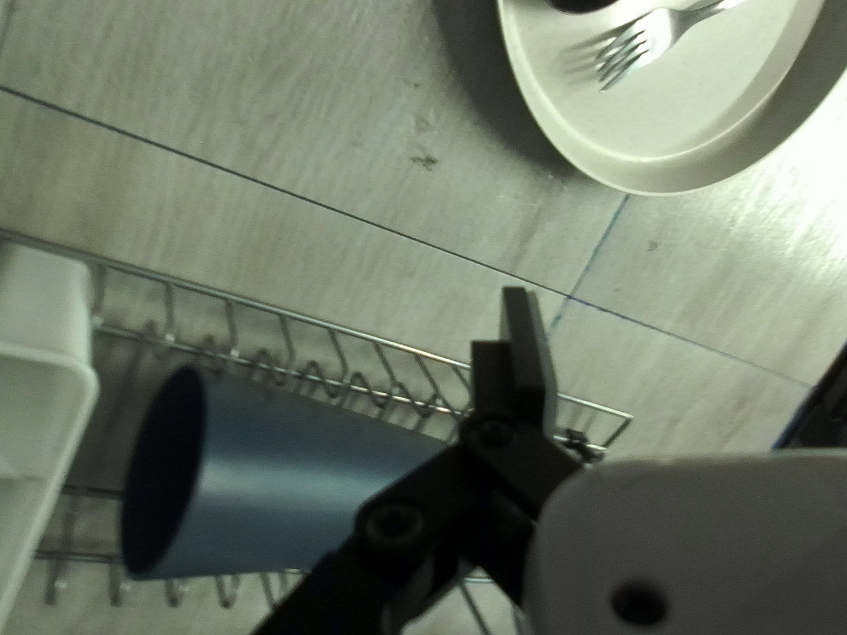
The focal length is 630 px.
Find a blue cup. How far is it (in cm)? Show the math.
Position in the image: (259, 468)
Endpoints: (256, 571), (302, 397)
Size in the image = sqrt((302 - 256)^2 + (571 - 397)^2) = 180 px
Physical size ≈ 7.6 cm
Depth = focal length * physical size / size in the image = 630 * 7.6 / 180 = 26.6 cm
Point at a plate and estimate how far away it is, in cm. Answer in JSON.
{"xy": [659, 135], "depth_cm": 36.8}
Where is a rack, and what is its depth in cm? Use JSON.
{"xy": [173, 323], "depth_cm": 30.3}
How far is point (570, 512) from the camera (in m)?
0.075
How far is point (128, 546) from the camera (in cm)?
27.2
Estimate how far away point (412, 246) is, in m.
0.338
